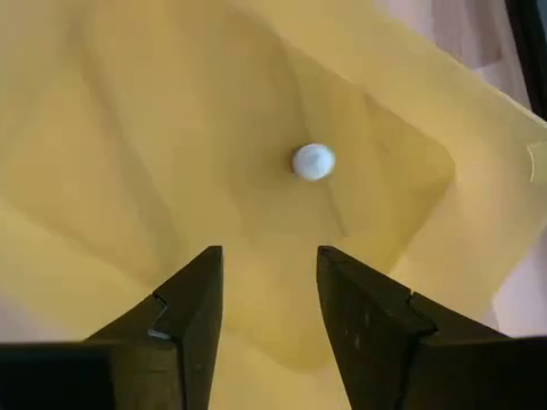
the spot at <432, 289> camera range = 0.241 m
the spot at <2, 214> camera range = 0.208 m
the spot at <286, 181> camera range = 0.223 m
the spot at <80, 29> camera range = 0.199 m
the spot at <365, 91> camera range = 0.220 m
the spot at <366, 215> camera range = 0.230 m
